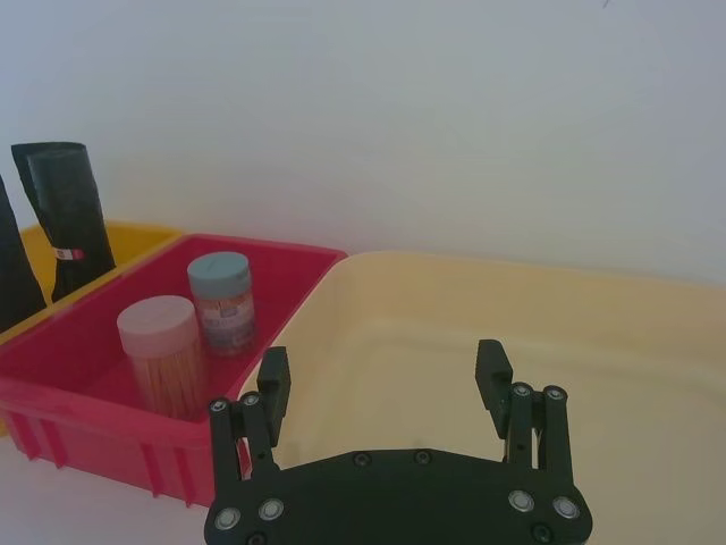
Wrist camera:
Q1. Depth estimate for pixel (370, 166), please.
A1. 416 mm.

Q2. From the camera's point of view, is pixel (447, 300) more than 300 mm away? (yes/no)
A2. Yes.

Q3. At what distance from the camera does pixel (642, 449) appear?
A3. 307 mm.

